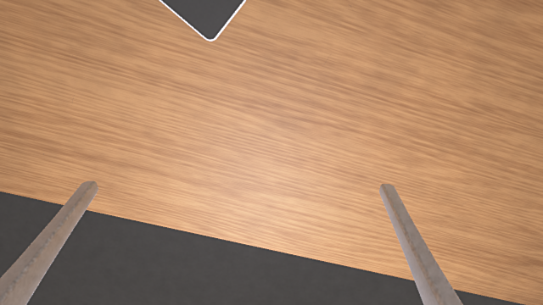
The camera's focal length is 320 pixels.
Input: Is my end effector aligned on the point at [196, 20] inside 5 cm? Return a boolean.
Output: false
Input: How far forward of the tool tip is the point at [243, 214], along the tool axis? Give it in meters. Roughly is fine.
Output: 0.30 m or so.
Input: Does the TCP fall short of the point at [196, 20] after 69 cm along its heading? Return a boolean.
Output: false
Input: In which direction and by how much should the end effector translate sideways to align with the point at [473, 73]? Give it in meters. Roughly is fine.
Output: Roughly 0.26 m to the right.
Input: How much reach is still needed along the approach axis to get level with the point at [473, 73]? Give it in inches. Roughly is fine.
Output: Approximately 12 in.
